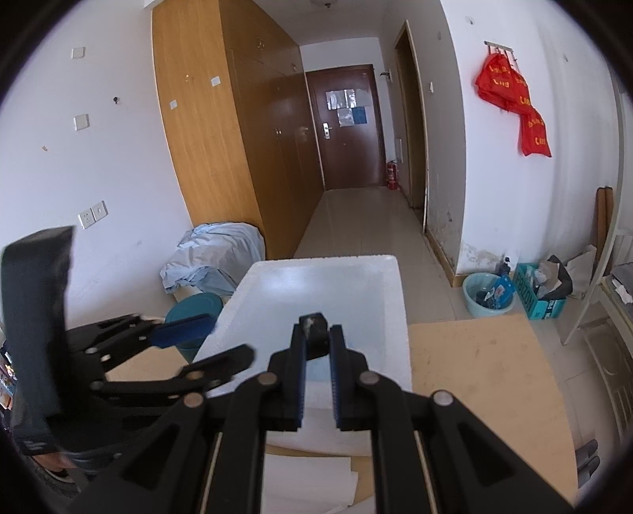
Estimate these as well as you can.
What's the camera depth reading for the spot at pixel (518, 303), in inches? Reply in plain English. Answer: Close to 45.5 in.
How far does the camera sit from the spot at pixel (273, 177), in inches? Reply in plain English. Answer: About 69.4 in from the camera.
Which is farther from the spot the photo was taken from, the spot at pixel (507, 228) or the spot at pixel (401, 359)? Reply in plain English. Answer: The spot at pixel (507, 228) is more distant.
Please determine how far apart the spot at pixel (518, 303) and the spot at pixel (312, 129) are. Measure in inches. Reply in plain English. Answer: The distance is about 133.7 in.
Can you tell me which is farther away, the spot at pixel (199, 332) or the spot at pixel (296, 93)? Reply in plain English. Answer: The spot at pixel (296, 93) is the more distant one.
